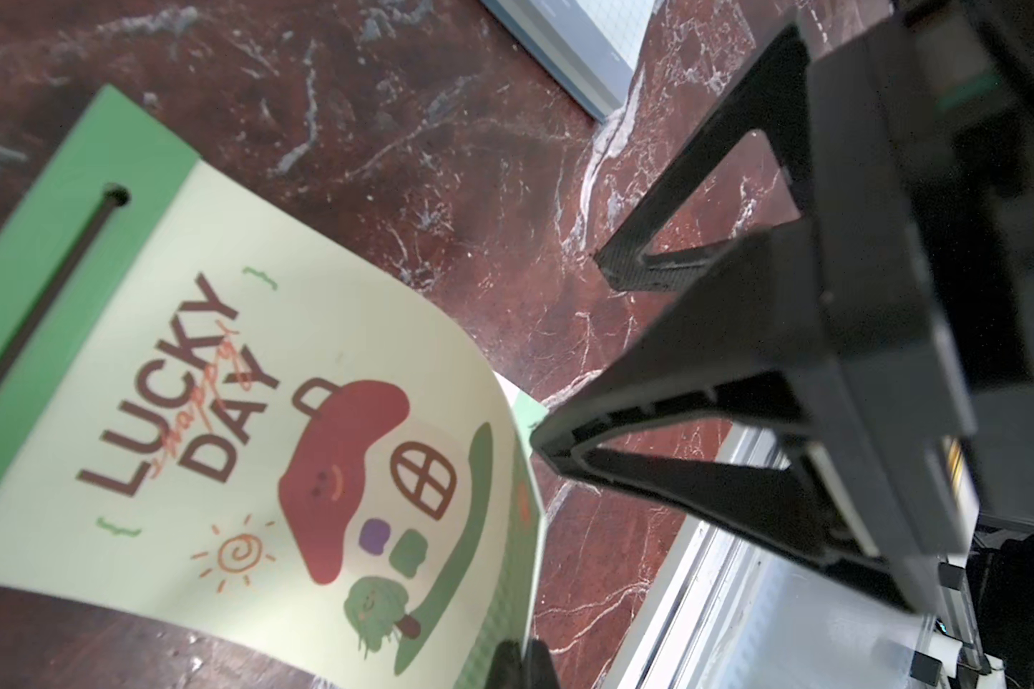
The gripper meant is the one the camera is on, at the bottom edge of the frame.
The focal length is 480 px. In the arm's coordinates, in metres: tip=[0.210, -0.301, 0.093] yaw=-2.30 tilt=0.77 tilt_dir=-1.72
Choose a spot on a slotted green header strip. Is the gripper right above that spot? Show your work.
Slotted green header strip: at (20, 316)
Where the gripper would land: (368, 539)
Error right in the image ≈ -0.074 m
Error up in the image ≈ 0.064 m
Image right, in the arm's axes = (cos(yaw), sin(yaw)) = (cos(-2.30), sin(-2.30)) = (-0.666, -0.746)
Image up, in the arm's axes = (-sin(yaw), cos(yaw)) = (0.746, -0.666)
Move = error right · image right + error up · image up = -0.074 · (-0.666, -0.746) + 0.064 · (0.746, -0.666) = (0.097, 0.013) m
New position = tip + move = (0.210, -0.301) + (0.097, 0.013) = (0.307, -0.288) m
Distance to move = √(0.097² + 0.013²) = 0.098 m
Lined up (within 0.02 m)? 0.098 ≥ 0.02, so no
